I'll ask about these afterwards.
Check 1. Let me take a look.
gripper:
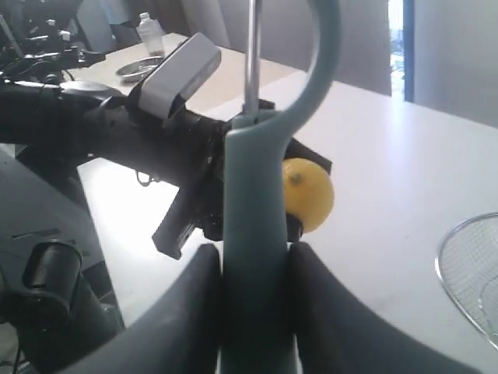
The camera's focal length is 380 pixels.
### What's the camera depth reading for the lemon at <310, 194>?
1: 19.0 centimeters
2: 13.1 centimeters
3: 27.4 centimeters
3: 27.4 centimeters

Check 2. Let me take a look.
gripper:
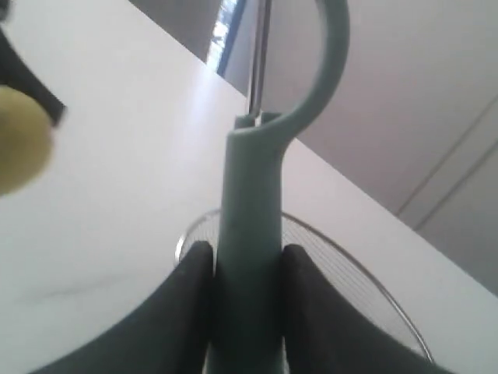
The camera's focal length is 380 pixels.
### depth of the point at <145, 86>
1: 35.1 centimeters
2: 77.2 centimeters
2: 77.2 centimeters

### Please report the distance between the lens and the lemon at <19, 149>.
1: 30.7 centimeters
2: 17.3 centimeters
2: 17.3 centimeters

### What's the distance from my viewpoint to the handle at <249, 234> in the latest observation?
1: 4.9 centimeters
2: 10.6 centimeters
2: 10.6 centimeters

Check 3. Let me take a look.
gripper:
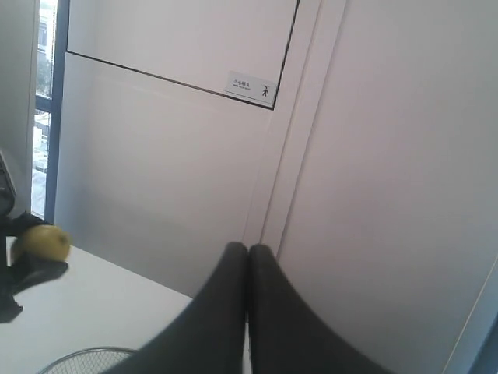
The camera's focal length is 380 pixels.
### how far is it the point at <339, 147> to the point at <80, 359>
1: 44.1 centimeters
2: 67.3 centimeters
2: 67.3 centimeters

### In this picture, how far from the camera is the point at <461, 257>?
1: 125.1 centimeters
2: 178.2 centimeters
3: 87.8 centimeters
3: 87.8 centimeters

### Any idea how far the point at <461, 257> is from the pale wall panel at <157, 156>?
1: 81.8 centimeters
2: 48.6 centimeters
1: 81.8 centimeters

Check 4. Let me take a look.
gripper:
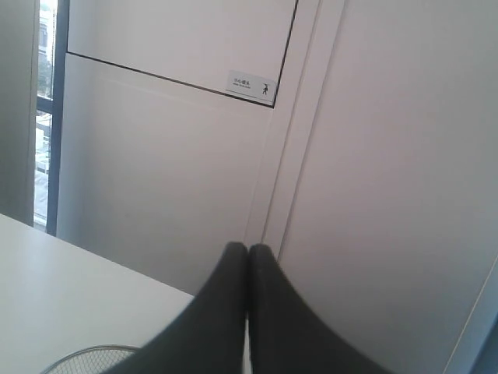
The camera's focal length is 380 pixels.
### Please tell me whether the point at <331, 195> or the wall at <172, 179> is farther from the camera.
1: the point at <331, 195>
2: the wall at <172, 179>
2: the wall at <172, 179>

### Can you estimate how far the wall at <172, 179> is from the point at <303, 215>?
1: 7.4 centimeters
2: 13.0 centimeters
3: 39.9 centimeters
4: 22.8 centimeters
3: 39.9 centimeters

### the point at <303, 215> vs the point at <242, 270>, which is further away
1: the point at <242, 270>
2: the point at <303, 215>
2: the point at <303, 215>

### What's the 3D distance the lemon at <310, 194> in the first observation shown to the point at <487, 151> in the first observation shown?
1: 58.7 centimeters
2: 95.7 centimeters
1: 58.7 centimeters

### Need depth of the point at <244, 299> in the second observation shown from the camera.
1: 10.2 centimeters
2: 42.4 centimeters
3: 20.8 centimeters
1: 10.2 centimeters

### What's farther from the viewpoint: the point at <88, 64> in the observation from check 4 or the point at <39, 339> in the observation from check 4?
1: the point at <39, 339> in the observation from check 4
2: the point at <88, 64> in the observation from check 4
2: the point at <88, 64> in the observation from check 4

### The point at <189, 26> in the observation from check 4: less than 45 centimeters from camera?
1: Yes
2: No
2: No

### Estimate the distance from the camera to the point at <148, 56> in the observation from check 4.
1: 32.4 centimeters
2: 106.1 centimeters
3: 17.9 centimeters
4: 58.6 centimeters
2: 106.1 centimeters

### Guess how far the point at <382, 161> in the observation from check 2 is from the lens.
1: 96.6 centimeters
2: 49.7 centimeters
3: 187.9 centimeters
1: 96.6 centimeters

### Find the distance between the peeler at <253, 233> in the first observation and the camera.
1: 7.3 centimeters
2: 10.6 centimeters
2: 10.6 centimeters

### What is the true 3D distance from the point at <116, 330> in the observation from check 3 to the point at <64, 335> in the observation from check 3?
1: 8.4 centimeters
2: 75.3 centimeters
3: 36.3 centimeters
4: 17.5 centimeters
1: 8.4 centimeters

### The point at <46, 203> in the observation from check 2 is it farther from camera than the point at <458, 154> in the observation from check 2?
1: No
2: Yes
1: No

